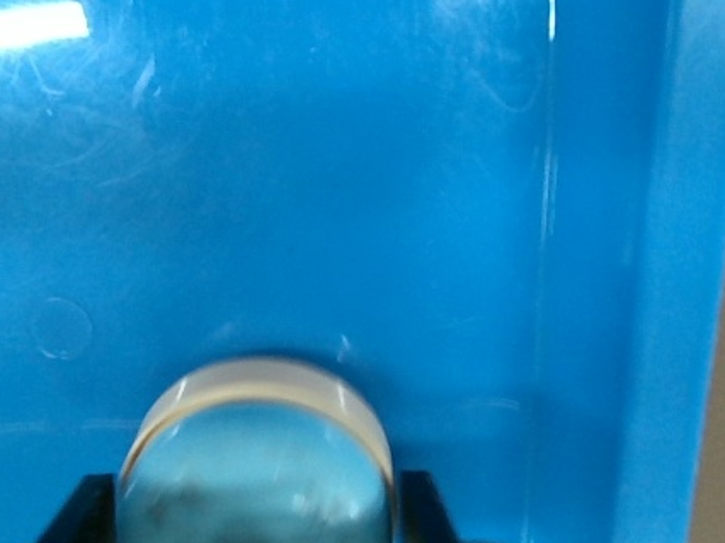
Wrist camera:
Estimate how far from the lens the pale blue bell @ (257, 502) is.
Answer: 4.8 inches
So how far away from us is the point at (218, 484) in this picture?
Answer: 4.8 inches
From the camera's point of view, which is nearer: the tray wall @ (662, 290) or the point at (227, 325)?
Answer: the tray wall @ (662, 290)
Depth to the point at (220, 433), please.
Answer: 5.1 inches
Depth of the point at (182, 40) from the viewer?
Answer: 5.2 inches
Say how far the tray wall @ (662, 290) is from the pale blue bell @ (257, 502).
Answer: 3.2 inches
Depth reading at the point at (119, 511)?
Answer: 5.3 inches
depth of the point at (499, 9)
Answer: 5.1 inches
